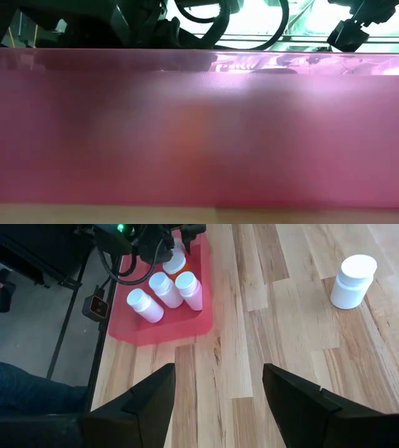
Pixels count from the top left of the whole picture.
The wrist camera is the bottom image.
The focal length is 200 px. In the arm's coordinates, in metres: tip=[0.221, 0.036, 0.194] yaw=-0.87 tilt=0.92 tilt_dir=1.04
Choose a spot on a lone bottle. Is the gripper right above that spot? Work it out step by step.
Lone bottle: pixel (354, 281)
Spot straight below the gripper: (270, 414)
Error right in the picture ≈ 0.128 m
Error up in the picture ≈ 0.139 m
Picture right, in the arm's axes = (cos(yaw), sin(yaw)) = (cos(-0.87), sin(-0.87)) = (0.645, -0.764)
Picture up, in the arm's axes = (-sin(yaw), cos(yaw)) = (0.764, 0.645)
Move = error right × picture right + error up × picture up = 0.128 × (0.645, -0.764) + 0.139 × (0.764, 0.645) = (0.189, -0.008) m
New position = tip + move = (0.221, 0.036) + (0.189, -0.008) = (0.410, 0.028) m
Length of the move = √(0.189² + (-0.008)²) = 0.189 m
Lined up (within 0.02 m)? 0.189 ≥ 0.02, so no
